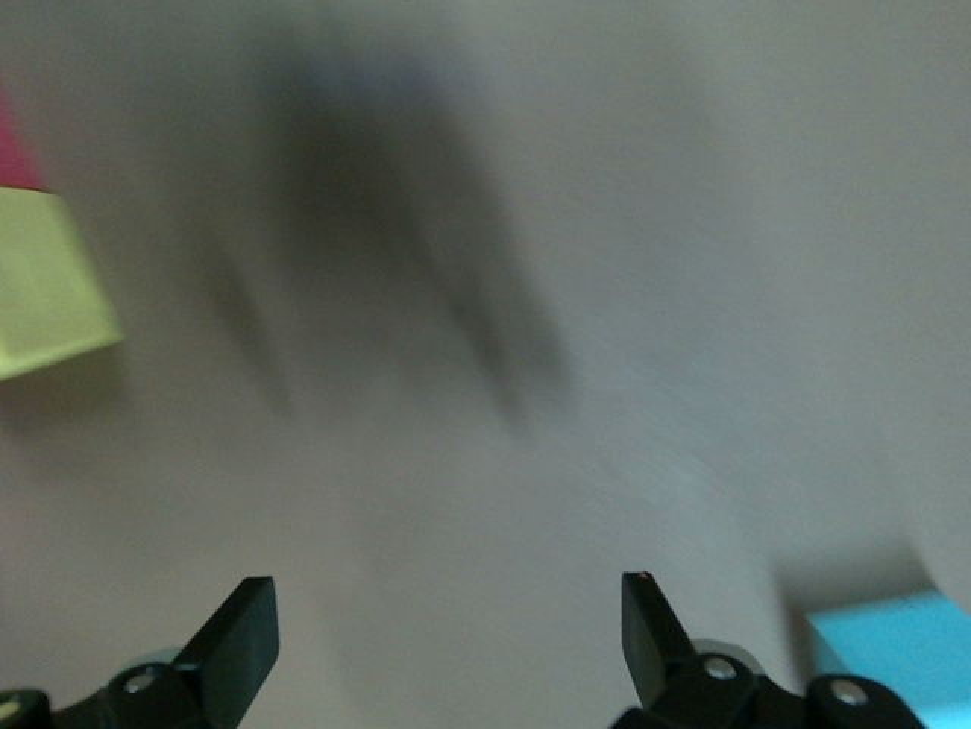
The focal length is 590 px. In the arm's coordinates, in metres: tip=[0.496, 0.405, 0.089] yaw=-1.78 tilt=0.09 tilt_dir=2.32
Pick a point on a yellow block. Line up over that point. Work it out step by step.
Yellow block: pixel (55, 312)
Going straight down, the gripper lands at: (473, 465)
Gap right in the picture ≈ -0.162 m
Gap up in the picture ≈ 0.070 m
Picture right, in the arm's axes = (cos(yaw), sin(yaw)) = (cos(-1.78), sin(-1.78)) = (-0.208, -0.978)
Picture up, in the arm's axes = (-sin(yaw), cos(yaw)) = (0.978, -0.208)
Move = gap right * picture right + gap up * picture up = -0.162 * (-0.208, -0.978) + 0.070 * (0.978, -0.208) = (0.102, 0.144) m
New position = tip + move = (0.496, 0.405) + (0.102, 0.144) = (0.598, 0.549) m
Length of the move = sqrt(0.102^2 + 0.144^2) = 0.176 m
Lined up already (within 0.02 m)? 0.176 >= 0.02, so no
